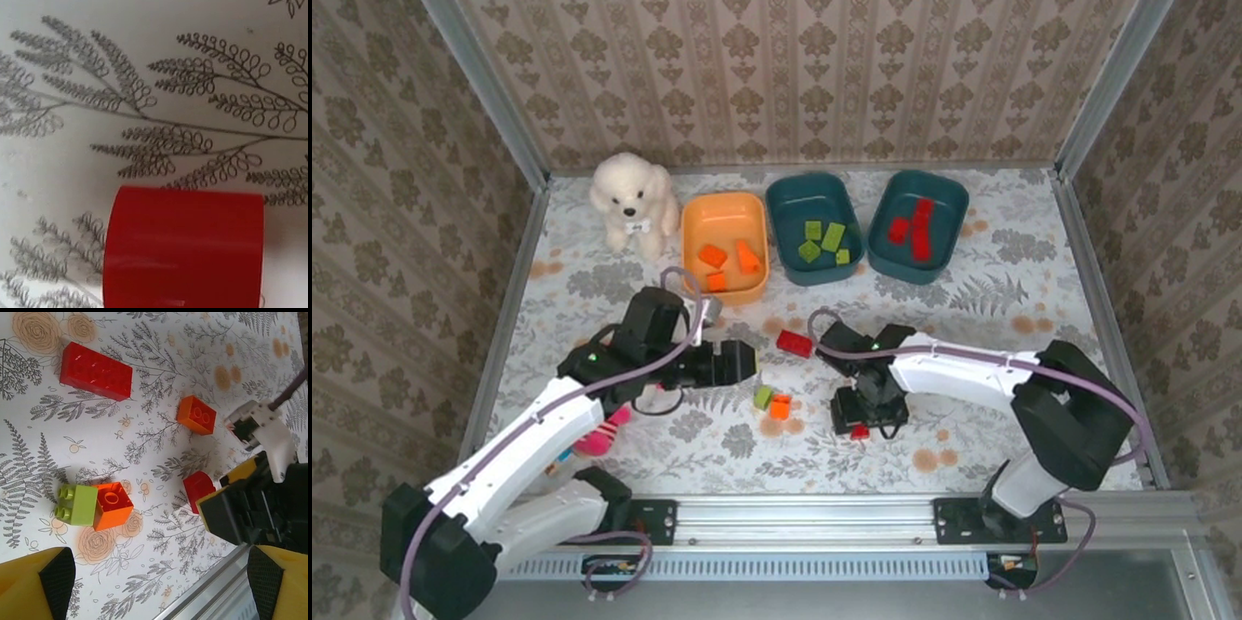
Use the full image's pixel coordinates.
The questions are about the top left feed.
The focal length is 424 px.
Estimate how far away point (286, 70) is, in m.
0.080
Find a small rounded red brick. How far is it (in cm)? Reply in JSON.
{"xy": [184, 292], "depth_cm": 8.3}
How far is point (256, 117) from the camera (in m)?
0.085
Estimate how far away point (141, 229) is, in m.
0.086
